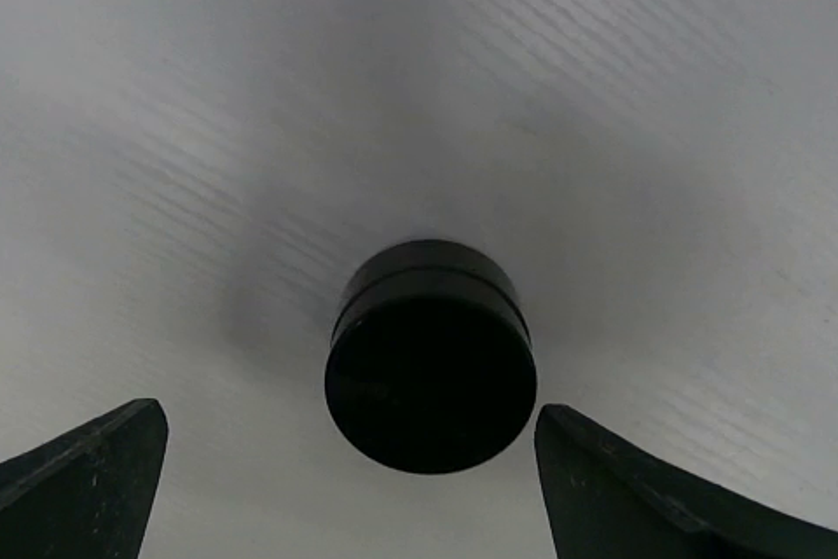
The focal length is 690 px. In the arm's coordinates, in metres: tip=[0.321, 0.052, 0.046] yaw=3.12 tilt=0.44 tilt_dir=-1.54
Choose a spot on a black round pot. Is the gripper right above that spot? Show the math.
Black round pot: at (430, 378)
Where the gripper would land: (350, 415)
Error right in the picture ≈ 0.017 m
Error up in the picture ≈ 0.010 m
Picture right, in the arm's axes = (cos(yaw), sin(yaw)) = (cos(3.12), sin(3.12)) = (-1.000, 0.022)
Picture up, in the arm's axes = (-sin(yaw), cos(yaw)) = (-0.022, -1.000)
Move = error right × picture right + error up × picture up = 0.017 × (-1.000, 0.022) + 0.010 × (-0.022, -1.000) = (-0.017, -0.010) m
New position = tip + move = (0.321, 0.052) + (-0.017, -0.010) = (0.304, 0.042) m
Distance to move = √((-0.017)² + (-0.010)²) = 0.01972 m
Lined up (within 0.02 m)? 0.01972 < 0.02, so yes
